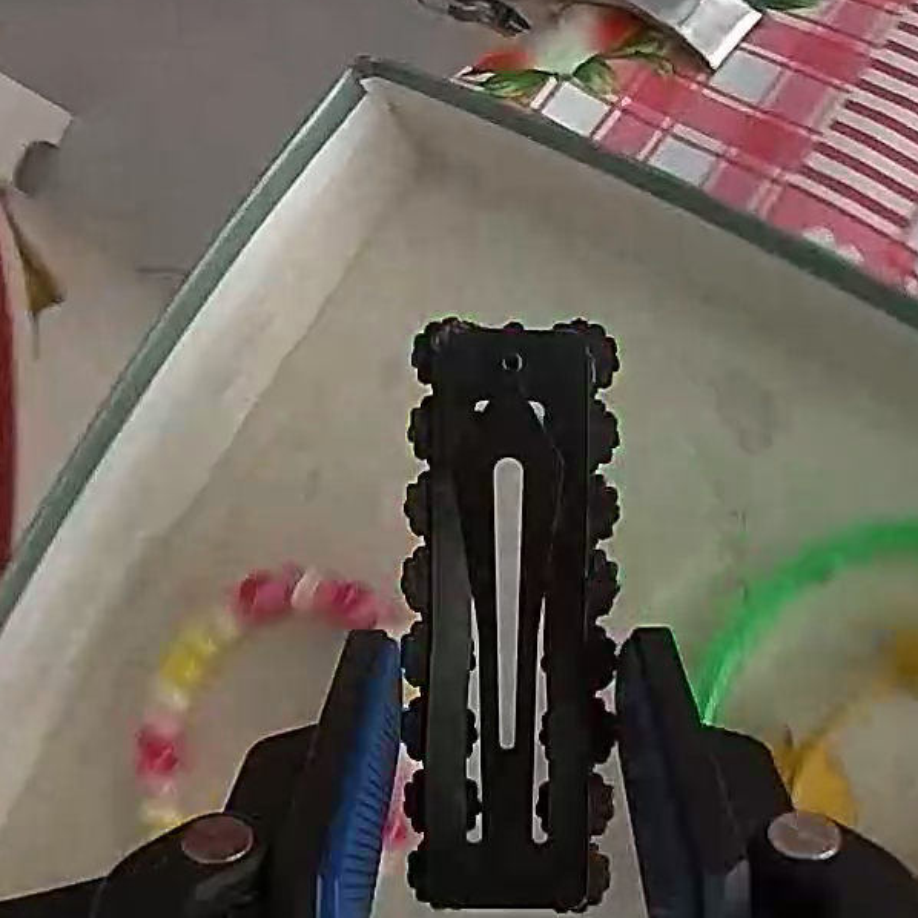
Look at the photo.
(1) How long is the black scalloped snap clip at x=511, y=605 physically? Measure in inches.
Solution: It's 3.2 in long.
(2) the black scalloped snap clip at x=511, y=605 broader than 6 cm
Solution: Nope
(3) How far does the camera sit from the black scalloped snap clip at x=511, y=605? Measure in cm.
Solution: 12.4 cm.
